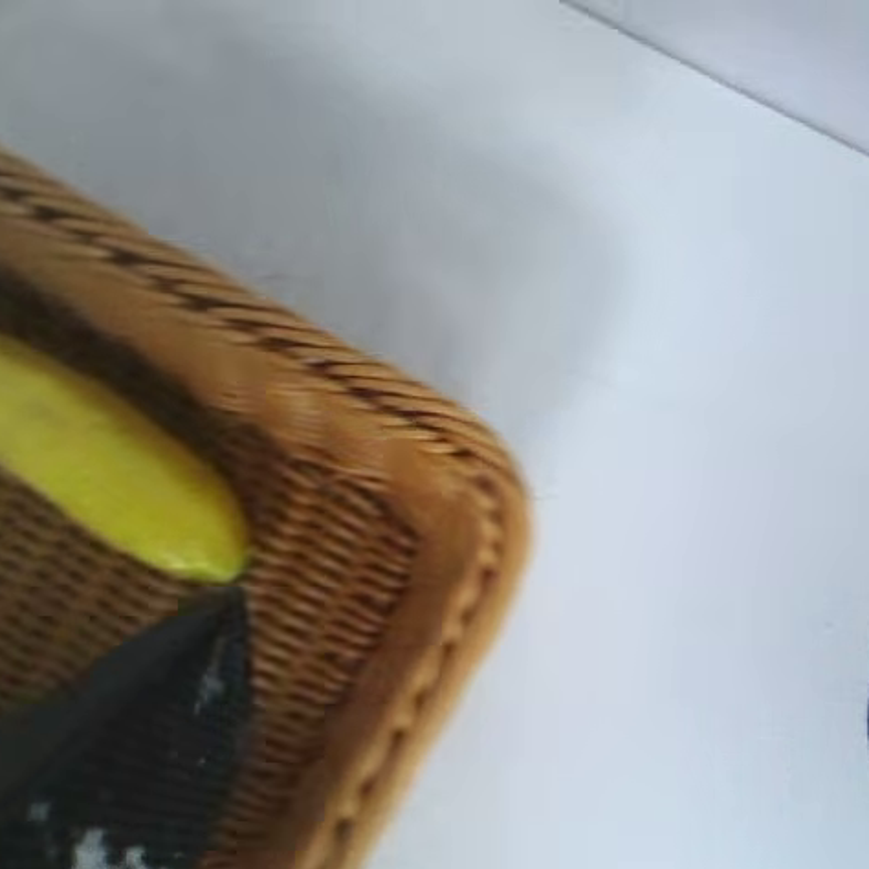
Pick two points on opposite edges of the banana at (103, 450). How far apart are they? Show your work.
Real size ≈ 3.6 cm
Opposite edges: (63, 510), (133, 409)
Size in the image = √((133 − 63)² + (510 − 409)²) = 123 px
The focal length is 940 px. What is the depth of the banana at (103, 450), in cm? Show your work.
Depth = focal length × real size / size in the image = 940 × 3.6 / 123 = 27.5 cm
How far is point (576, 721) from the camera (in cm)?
31.6
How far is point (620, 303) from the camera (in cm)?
33.3
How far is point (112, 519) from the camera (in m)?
0.289
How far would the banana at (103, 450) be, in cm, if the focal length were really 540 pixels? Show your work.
Depth = focal length × real size / size in the image = 540 × 3.6 / 123 = 15.8 cm
